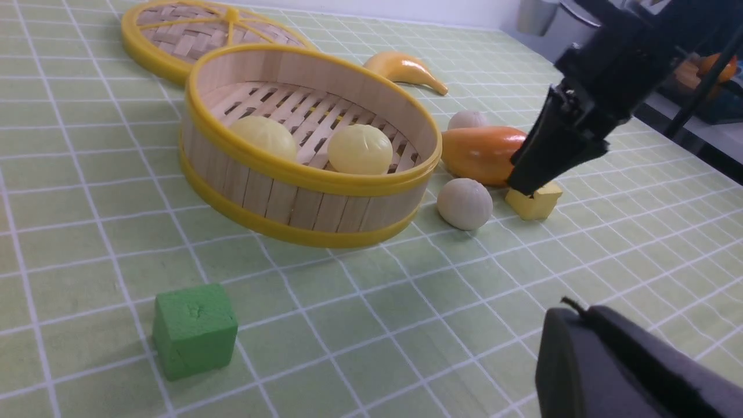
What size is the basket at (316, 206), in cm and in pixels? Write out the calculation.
Physical span ~ 19.7 cm
Edge pixels: (186, 106), (425, 189)
Apparent span = sqrt((425 - 186)**2 + (189 - 106)**2) = 253 px
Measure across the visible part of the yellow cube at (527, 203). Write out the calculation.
Physical span ~ 4.7 cm
Edge pixels: (511, 206), (558, 198)
Apparent span = sqrt((558 - 511)**2 + (206 - 198)**2) = 48 px
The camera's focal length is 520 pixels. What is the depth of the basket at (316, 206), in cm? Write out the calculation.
Distance from the camera = focal length * physical span / apparent span = 520 * 19.7 / 253 = 40.5 cm
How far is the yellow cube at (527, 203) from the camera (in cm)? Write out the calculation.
Distance from the camera = focal length * physical span / apparent span = 520 * 4.7 / 48 = 50.9 cm
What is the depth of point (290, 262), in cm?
38.1
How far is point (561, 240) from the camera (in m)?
0.524
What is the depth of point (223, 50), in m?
0.466
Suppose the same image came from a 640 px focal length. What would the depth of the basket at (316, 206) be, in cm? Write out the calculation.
Distance from the camera = focal length * physical span / apparent span = 640 * 19.7 / 253 = 49.8 cm
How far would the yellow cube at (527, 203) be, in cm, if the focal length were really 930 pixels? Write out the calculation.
Distance from the camera = focal length * physical span / apparent span = 930 * 4.7 / 48 = 91.1 cm
